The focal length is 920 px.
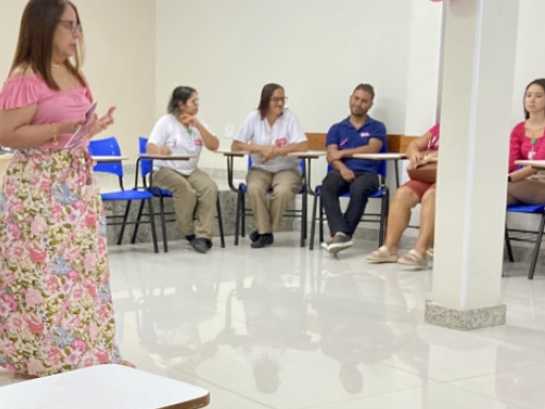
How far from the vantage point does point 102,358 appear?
11.1 ft

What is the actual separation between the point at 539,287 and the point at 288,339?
2072 millimetres

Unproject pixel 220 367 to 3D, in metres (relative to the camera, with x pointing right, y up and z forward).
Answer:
(-0.21, -0.65, 3.66)

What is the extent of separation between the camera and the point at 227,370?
11.9 ft

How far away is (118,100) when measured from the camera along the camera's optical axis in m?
9.12

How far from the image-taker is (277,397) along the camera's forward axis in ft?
10.8

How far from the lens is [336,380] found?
3.53 m

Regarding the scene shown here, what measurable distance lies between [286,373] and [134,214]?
3.78m

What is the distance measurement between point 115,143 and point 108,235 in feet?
2.41

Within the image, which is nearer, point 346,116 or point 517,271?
point 517,271

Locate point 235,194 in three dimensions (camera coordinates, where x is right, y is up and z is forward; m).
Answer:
(-0.30, 0.08, 7.44)

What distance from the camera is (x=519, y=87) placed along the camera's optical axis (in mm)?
6495

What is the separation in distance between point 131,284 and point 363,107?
2.47 m

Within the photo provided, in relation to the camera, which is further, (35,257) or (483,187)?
(483,187)

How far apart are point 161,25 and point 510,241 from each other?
14.5 feet

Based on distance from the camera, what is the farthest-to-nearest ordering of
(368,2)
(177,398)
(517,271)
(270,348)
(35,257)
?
1. (368,2)
2. (517,271)
3. (270,348)
4. (35,257)
5. (177,398)

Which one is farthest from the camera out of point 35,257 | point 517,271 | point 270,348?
point 517,271

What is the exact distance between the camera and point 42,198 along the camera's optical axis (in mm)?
3244

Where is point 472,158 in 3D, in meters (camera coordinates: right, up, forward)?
(0.90, 0.21, 4.29)

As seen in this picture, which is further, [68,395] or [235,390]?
[235,390]

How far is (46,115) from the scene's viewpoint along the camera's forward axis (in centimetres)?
327

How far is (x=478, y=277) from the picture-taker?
14.6 ft

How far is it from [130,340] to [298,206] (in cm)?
391
